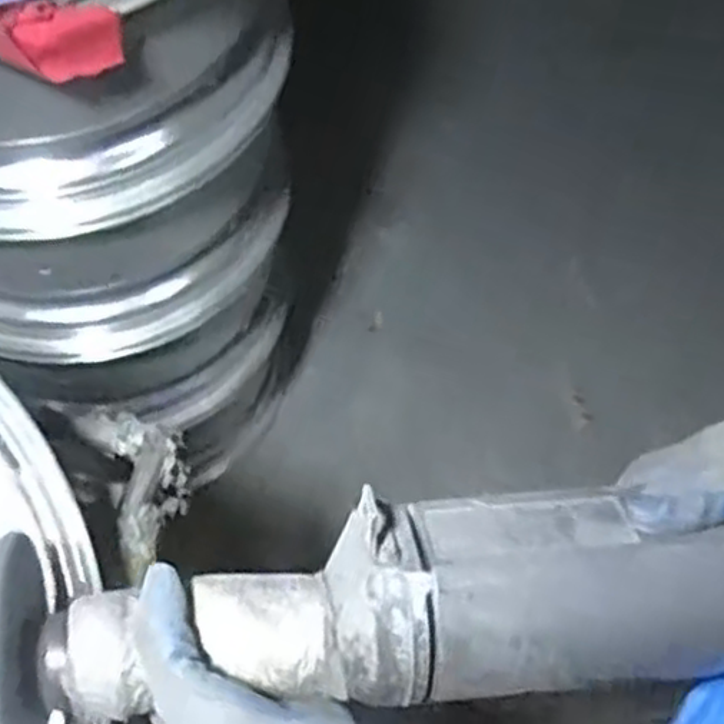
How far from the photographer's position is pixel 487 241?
5.948 feet

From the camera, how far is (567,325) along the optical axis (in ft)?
5.666

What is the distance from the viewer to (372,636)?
1.534 ft

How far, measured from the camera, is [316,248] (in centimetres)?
156.9

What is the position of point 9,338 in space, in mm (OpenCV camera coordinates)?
(-379, -25, 1010)

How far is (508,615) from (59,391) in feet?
2.604

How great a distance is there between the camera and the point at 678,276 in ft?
6.114

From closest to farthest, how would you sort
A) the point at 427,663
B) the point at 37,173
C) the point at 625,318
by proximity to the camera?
1. the point at 427,663
2. the point at 37,173
3. the point at 625,318

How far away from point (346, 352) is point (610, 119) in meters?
0.956

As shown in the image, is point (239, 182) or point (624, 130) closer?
point (239, 182)

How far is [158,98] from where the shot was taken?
2.512ft

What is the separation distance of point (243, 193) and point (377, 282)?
603 mm

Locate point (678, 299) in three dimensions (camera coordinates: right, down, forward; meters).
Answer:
(0.580, -0.115, 1.830)

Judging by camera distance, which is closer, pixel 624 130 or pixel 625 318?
pixel 625 318

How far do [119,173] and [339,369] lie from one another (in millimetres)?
787

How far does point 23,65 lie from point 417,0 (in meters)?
1.430

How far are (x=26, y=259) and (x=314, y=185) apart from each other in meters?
0.764

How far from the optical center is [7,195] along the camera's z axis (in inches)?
33.09

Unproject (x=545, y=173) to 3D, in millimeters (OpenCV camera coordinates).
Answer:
(361, -372, 1936)

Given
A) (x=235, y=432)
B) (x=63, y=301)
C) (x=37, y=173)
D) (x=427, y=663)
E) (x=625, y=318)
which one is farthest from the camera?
(x=625, y=318)

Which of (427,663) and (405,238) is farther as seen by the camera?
(405,238)

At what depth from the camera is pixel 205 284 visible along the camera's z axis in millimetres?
1080

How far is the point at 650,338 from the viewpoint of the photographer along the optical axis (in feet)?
5.813
